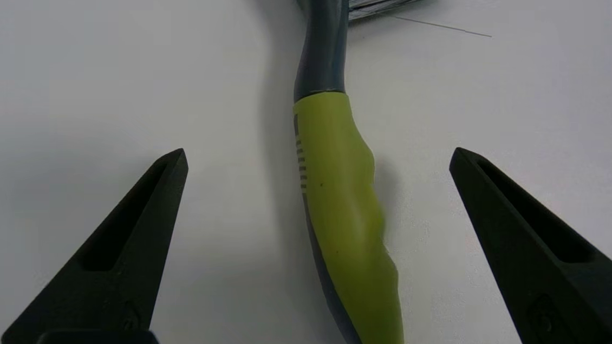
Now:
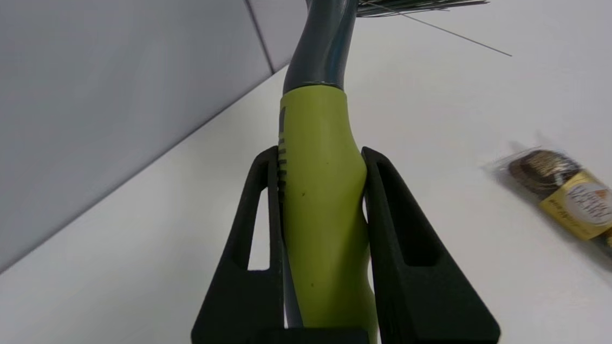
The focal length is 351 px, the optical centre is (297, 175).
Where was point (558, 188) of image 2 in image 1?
out of view
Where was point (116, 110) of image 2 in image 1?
out of view
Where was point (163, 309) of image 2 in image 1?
[58, 210]
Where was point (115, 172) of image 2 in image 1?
out of view
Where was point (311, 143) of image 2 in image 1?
moved
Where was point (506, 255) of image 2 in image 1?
out of view
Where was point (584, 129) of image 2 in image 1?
out of view
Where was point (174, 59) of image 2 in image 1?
out of view
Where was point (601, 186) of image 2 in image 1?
out of view
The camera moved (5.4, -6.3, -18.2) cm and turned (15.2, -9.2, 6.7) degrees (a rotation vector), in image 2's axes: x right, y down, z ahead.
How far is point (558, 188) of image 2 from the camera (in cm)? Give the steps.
Match in image 1: out of view, so can't triangulate
Estimated depth ~ 28.8 cm
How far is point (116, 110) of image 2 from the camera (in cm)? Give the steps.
Match in image 1: out of view, so can't triangulate
Estimated depth ~ 33.2 cm
